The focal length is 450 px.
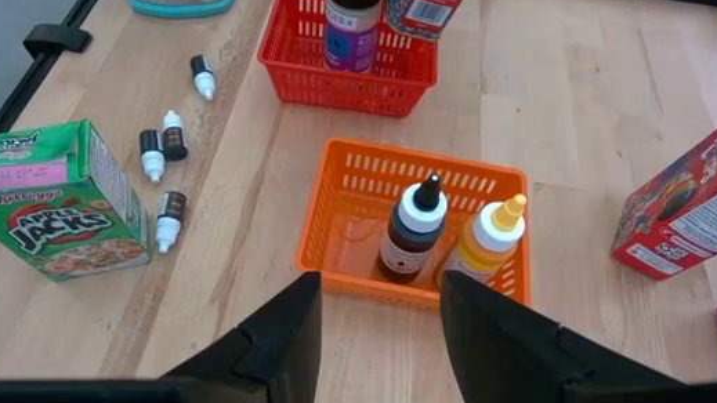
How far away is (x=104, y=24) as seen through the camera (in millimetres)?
458

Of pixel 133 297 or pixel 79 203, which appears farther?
pixel 133 297

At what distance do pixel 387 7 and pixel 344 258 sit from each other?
21.3cm

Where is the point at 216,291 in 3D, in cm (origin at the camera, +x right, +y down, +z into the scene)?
(-10.6, 6.8, 32.7)

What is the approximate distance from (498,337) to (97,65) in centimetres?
47.7

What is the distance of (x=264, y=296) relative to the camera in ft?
1.081

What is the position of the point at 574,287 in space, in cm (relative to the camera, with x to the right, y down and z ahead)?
(17.0, 6.8, 35.9)

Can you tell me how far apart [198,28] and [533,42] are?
1.198 feet

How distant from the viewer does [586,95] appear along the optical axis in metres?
0.471

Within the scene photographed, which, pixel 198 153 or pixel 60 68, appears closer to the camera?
pixel 198 153

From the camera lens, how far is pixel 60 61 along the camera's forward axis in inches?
16.79

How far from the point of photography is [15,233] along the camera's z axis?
10.21 inches

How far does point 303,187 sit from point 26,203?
199 millimetres

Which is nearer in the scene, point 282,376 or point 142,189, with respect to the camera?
point 282,376

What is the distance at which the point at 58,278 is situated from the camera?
0.312 meters

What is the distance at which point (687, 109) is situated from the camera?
1.556 feet

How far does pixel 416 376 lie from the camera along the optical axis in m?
0.312

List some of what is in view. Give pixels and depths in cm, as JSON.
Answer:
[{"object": "dark bottle", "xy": [417, 231], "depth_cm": 26.9}]
